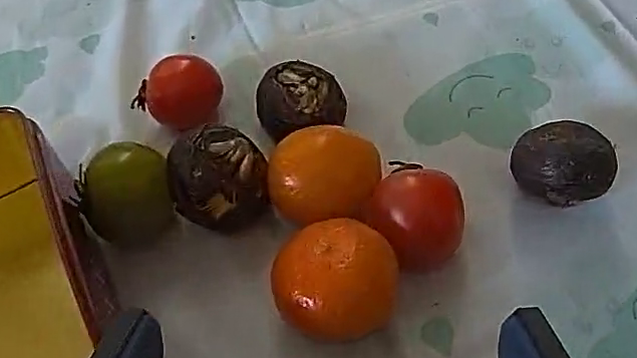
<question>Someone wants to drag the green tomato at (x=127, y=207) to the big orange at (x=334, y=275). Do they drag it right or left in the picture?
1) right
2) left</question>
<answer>1)</answer>
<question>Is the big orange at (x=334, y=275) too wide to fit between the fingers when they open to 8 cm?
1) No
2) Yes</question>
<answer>1)</answer>
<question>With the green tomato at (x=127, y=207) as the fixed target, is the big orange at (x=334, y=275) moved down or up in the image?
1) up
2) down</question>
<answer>1)</answer>
